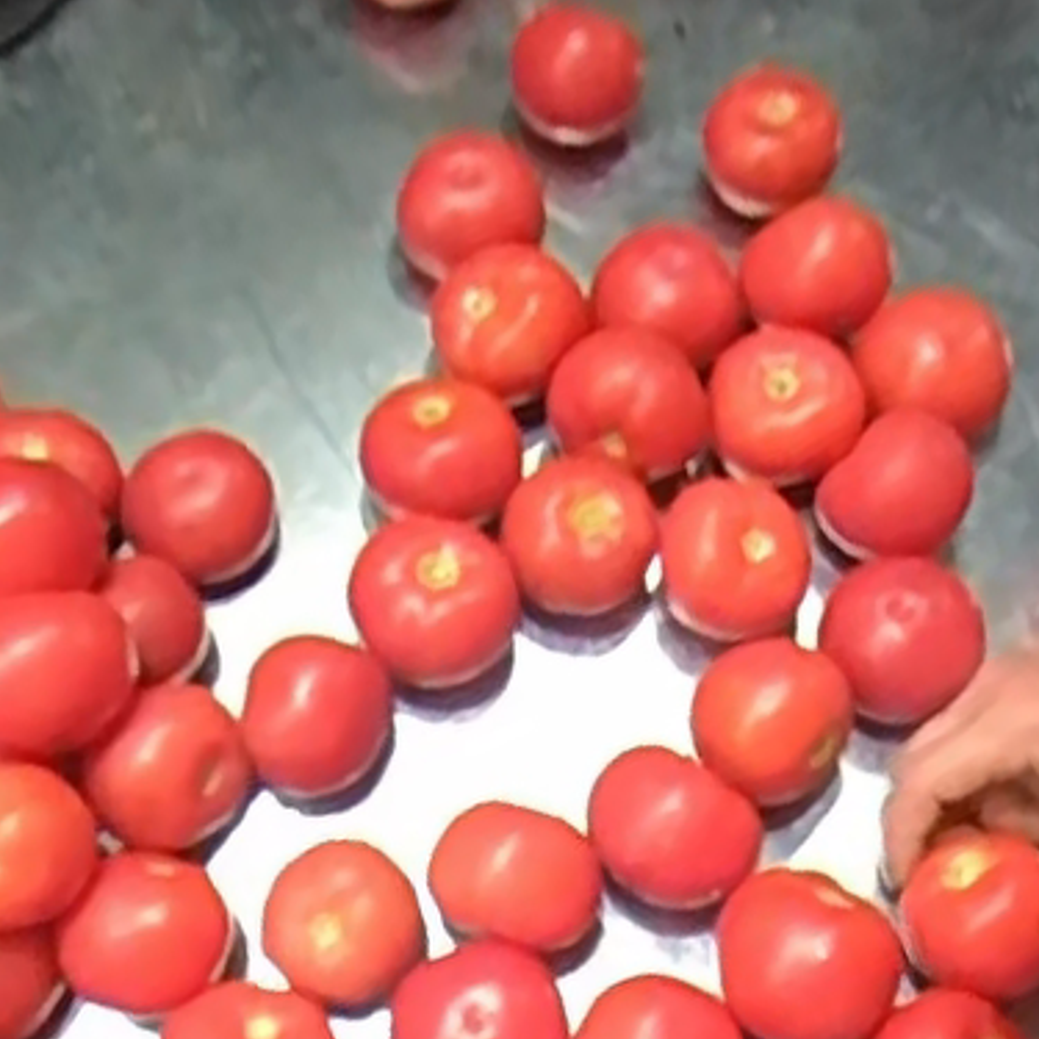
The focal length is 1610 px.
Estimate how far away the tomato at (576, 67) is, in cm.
74.6
